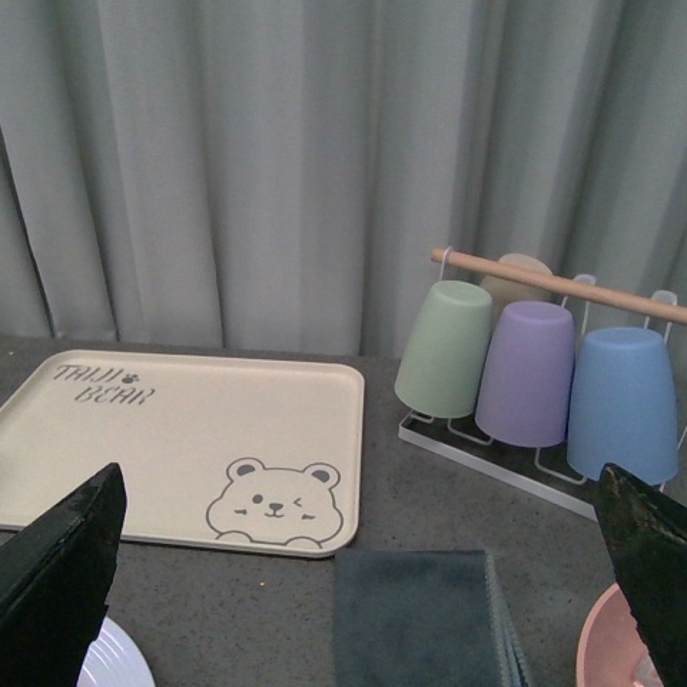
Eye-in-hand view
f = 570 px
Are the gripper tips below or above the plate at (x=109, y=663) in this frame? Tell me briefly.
In the frame, the gripper tips are above the plate at (x=109, y=663).

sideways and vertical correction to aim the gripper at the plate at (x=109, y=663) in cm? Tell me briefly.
Shift 12.5 centimetres left and 26.3 centimetres down.

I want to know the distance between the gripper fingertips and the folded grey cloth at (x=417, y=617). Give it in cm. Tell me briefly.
Roughly 33.3 centimetres.

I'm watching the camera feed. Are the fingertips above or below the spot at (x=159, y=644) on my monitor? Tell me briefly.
In the image, the fingertips are above the spot at (x=159, y=644).

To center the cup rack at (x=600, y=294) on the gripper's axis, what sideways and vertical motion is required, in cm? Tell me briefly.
Move 23.1 centimetres right and 12.0 centimetres down.

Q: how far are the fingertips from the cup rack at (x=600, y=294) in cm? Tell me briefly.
43.2 centimetres from the fingertips.

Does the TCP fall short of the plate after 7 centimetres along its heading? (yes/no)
Yes

